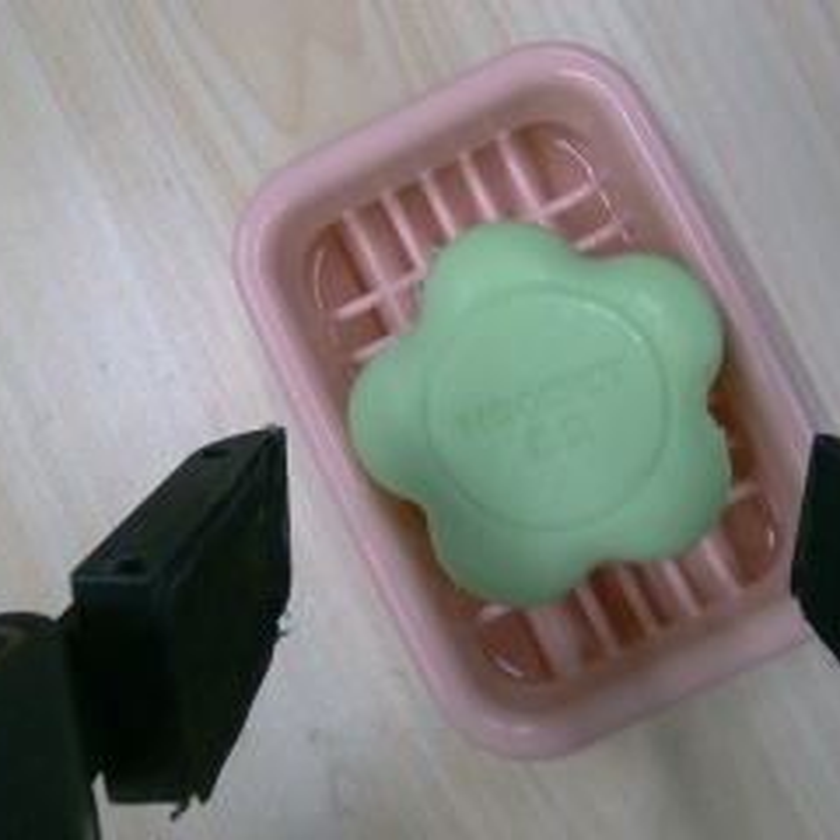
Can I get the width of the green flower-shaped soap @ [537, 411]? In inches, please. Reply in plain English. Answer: Best guess: 2.3 inches.
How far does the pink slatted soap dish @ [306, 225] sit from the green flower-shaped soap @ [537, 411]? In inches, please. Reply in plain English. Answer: Roughly 2.5 inches.
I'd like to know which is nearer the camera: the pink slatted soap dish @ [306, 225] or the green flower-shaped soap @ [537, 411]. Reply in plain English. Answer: The green flower-shaped soap is in front.
